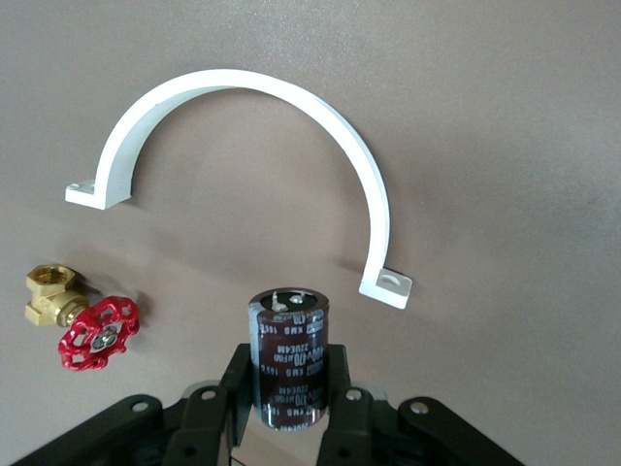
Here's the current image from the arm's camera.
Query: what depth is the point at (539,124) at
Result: I'd estimate 17.5 cm.
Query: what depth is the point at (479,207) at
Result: I'd estimate 19.2 cm.
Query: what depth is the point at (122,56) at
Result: I'd estimate 20.1 cm.
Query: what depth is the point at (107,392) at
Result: I'd estimate 29.2 cm.
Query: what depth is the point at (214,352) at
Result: I'd estimate 25.8 cm.
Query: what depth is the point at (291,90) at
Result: I'd estimate 16.9 cm.
